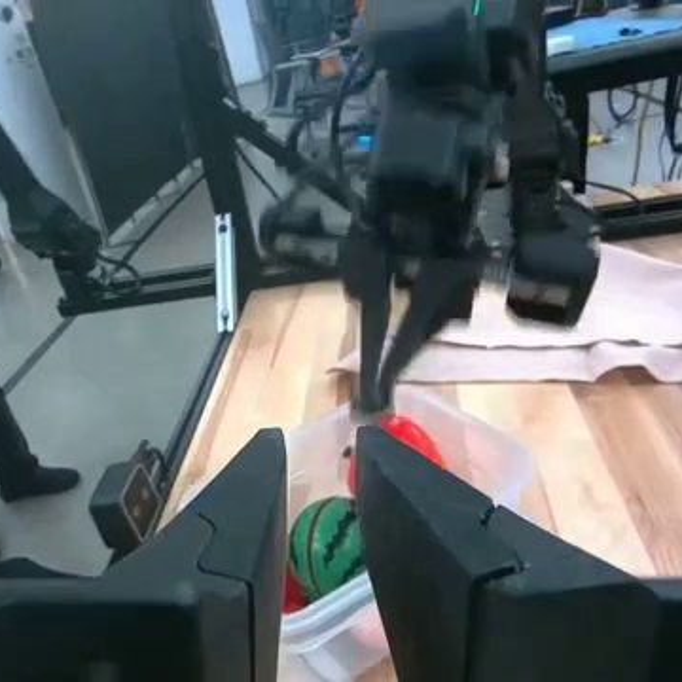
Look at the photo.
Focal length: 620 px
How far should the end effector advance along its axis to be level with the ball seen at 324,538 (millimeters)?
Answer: around 188 mm
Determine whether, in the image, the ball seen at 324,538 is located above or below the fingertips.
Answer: below
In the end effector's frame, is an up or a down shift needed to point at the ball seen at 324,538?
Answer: down
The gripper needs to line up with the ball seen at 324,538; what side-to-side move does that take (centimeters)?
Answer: right by 2.5 cm
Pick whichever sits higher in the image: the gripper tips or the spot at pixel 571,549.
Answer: the gripper tips
